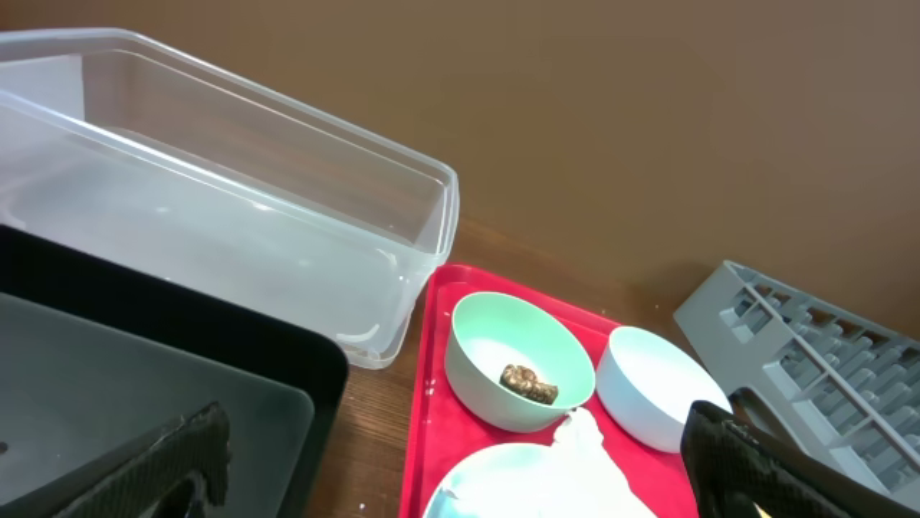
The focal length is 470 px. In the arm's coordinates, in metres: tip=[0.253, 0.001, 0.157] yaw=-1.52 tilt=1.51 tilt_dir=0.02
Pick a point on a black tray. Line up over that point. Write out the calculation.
Black tray: pixel (125, 350)
Spot straight below the gripper: below the image
Gap right in the image ~ -0.135 m
Gap up in the image ~ 0.140 m
Image right, in the arm's axes = (cos(yaw), sin(yaw)) = (cos(-1.52), sin(-1.52)) = (0.051, -0.999)
Image up, in the arm's axes = (-sin(yaw), cos(yaw)) = (0.999, 0.051)
Move = gap right * image right + gap up * image up = -0.135 * (0.051, -0.999) + 0.140 * (0.999, 0.051) = (0.133, 0.142) m
Goal = tip + move = (0.253, 0.001) + (0.133, 0.142) = (0.386, 0.143) m
Distance to move = sqrt(0.133**2 + 0.142**2) = 0.195 m
Lined up already (within 0.02 m)? 0.195 >= 0.02, so no
